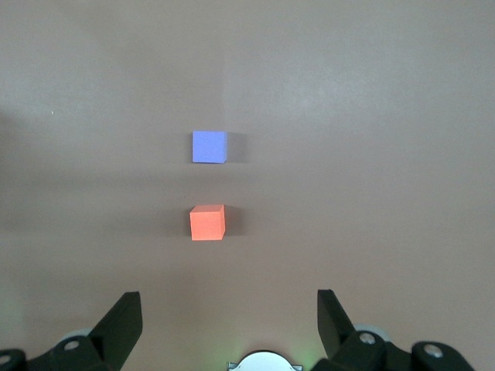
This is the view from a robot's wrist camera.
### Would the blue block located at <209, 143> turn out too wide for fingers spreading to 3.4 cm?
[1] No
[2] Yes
[2]

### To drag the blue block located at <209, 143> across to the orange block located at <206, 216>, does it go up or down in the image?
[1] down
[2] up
[1]

